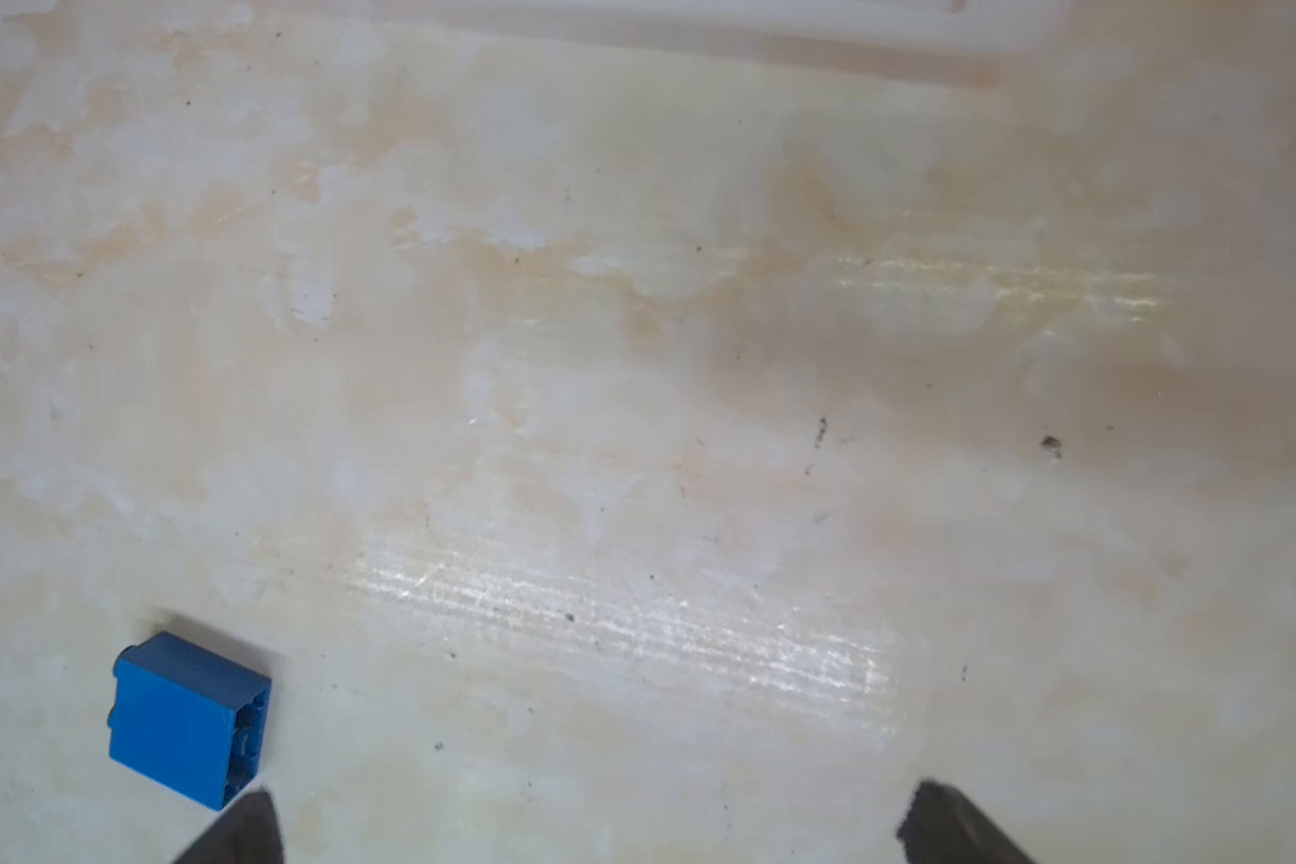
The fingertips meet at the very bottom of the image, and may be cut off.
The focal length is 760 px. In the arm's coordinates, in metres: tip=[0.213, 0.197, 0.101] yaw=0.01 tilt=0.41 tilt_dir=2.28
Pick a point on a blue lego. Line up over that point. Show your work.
Blue lego: at (191, 705)
Going straight down, the gripper lands at: (687, 569)
Error right in the picture ≈ -0.132 m
Error up in the picture ≈ -0.044 m
Picture right, in the arm's axes = (cos(yaw), sin(yaw)) = (cos(0.01), sin(0.01)) = (1.000, 0.010)
Picture up, in the arm's axes = (-sin(yaw), cos(yaw)) = (-0.010, 1.000)
Move = error right × picture right + error up × picture up = -0.132 × (1.000, 0.010) + (-0.044) × (-0.010, 1.000) = (-0.132, -0.045) m
New position = tip + move = (0.213, 0.197) + (-0.132, -0.045) = (0.081, 0.152) m
Distance to move = √((-0.132)² + (-0.045)²) = 0.139 m
Lined up to begin with (within 0.02 m)? 0.139 ≥ 0.02, so no
